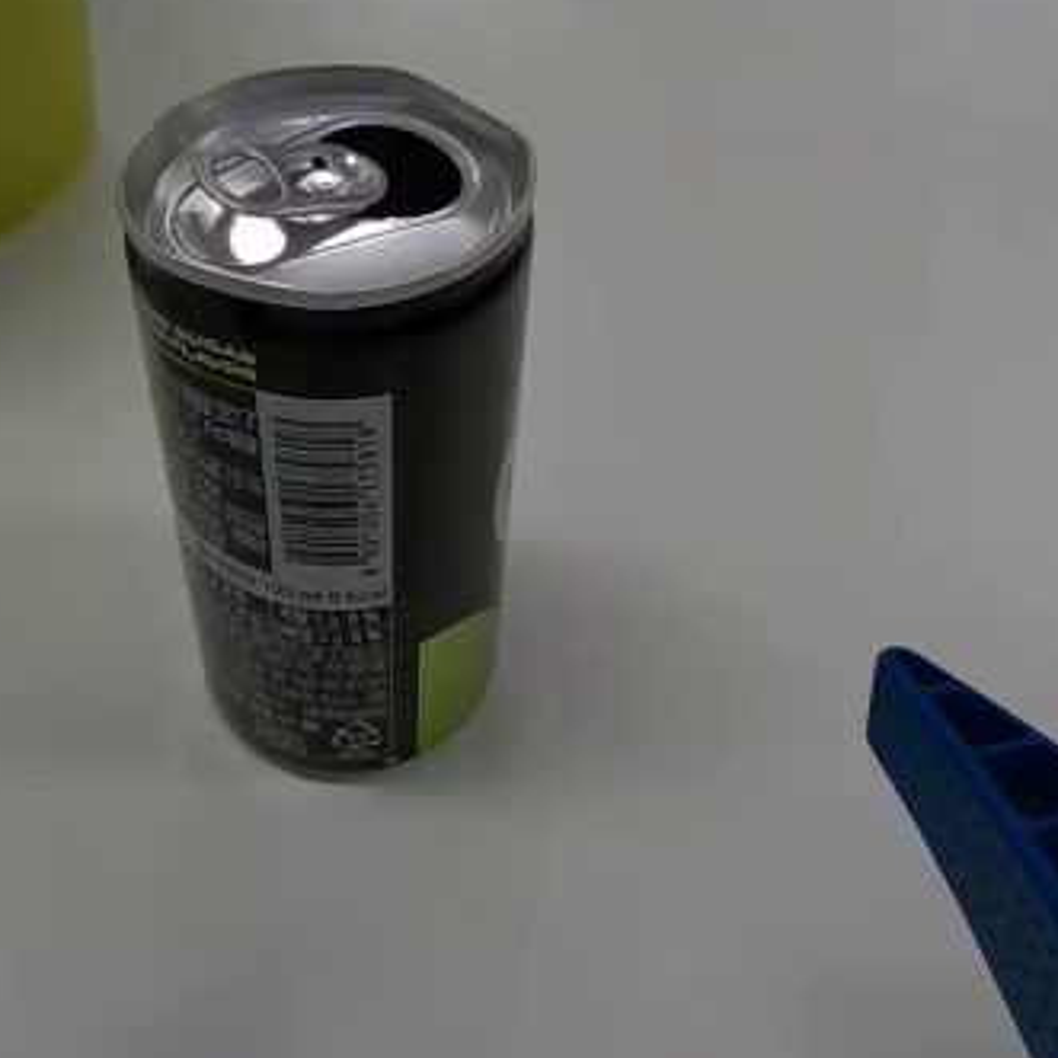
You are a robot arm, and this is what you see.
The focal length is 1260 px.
- How wide is the can where the fingers would close on it? Round it. Tell me briefly.
- It's about 5 centimeters across.
- Give me the depth of the can. Round it. Tell me briefly.
- Close to 14 centimeters.
- Along its longest axis, how long is the can? Round it. Tell me briefly.
- About 11 centimeters, I think.
